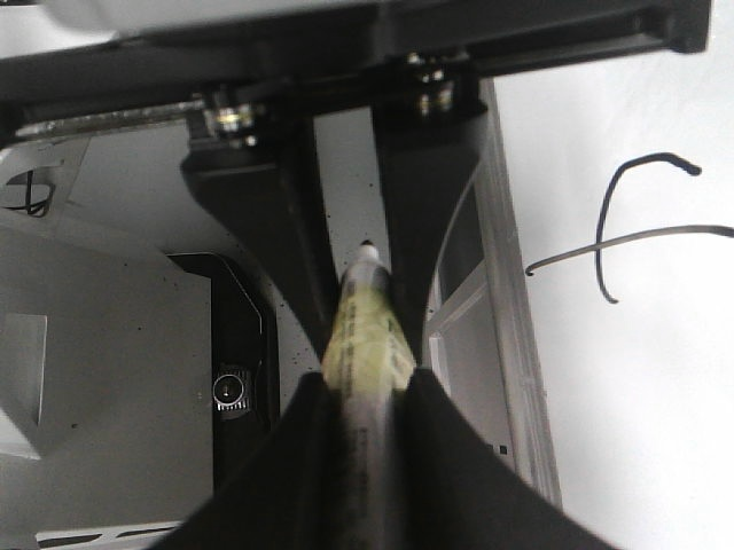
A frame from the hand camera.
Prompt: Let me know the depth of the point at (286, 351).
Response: 42.2 in

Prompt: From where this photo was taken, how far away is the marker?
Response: 4.6 in

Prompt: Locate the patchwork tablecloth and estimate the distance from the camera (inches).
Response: I don't see a patchwork tablecloth.

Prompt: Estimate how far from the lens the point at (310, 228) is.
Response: 5.5 in

